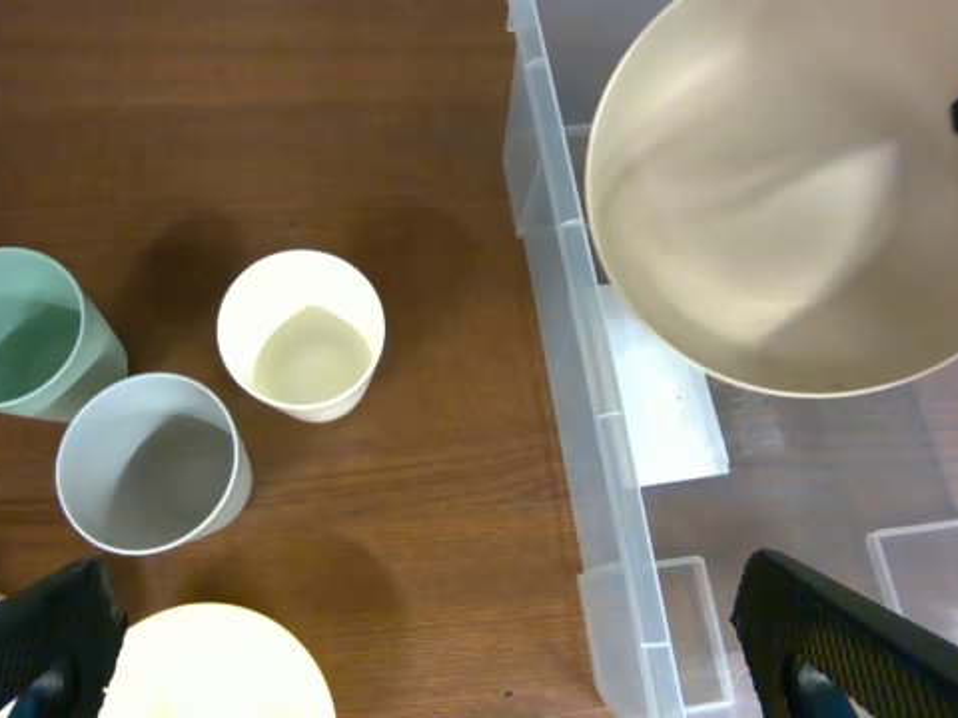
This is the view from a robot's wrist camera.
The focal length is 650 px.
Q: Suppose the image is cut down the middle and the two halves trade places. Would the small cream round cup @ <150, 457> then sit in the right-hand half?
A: yes
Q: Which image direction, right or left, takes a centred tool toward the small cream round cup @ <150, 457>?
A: left
